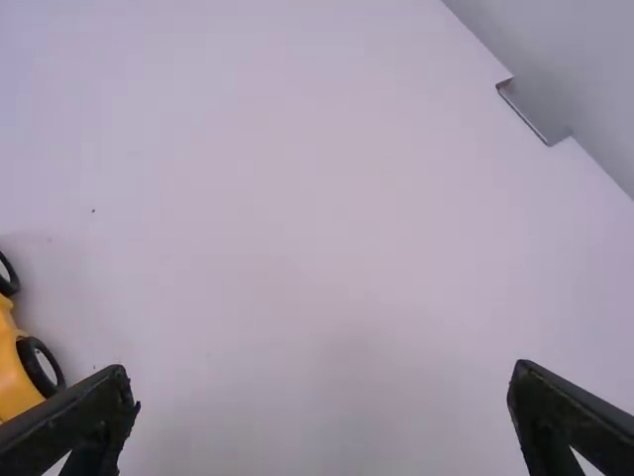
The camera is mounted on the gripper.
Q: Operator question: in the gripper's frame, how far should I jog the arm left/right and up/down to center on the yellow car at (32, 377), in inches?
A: Move 3.9 inches left and 1.0 inches down.
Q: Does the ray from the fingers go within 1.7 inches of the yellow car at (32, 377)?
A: No.
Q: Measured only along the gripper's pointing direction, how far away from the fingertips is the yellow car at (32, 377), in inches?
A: Close to 1.1 inches.
